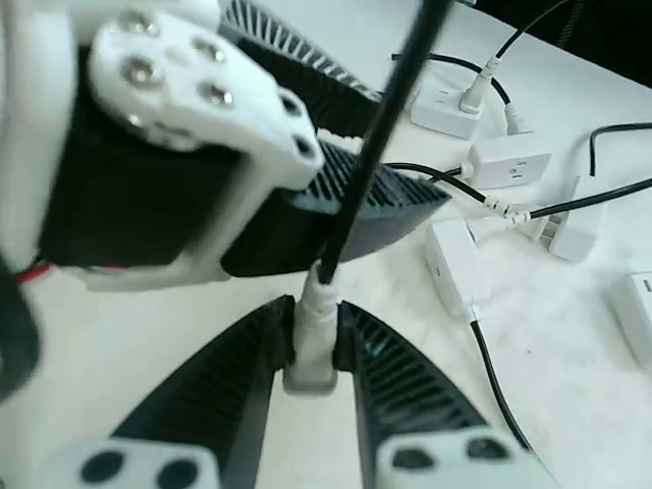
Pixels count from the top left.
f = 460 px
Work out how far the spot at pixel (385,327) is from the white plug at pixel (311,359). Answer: Around 0.022 m, point to point.
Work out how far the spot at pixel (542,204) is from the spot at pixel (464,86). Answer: Around 0.132 m, point to point.
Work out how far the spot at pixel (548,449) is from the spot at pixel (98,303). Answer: Around 0.244 m, point to point.
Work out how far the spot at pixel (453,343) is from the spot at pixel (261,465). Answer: Around 0.114 m, point to point.
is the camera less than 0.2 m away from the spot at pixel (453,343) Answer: Nope.
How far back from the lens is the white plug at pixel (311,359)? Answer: It's roughly 0.120 m from the lens.
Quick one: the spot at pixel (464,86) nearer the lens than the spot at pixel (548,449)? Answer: Nope.
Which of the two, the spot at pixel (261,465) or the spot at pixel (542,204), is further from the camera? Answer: The farther one is the spot at pixel (542,204).
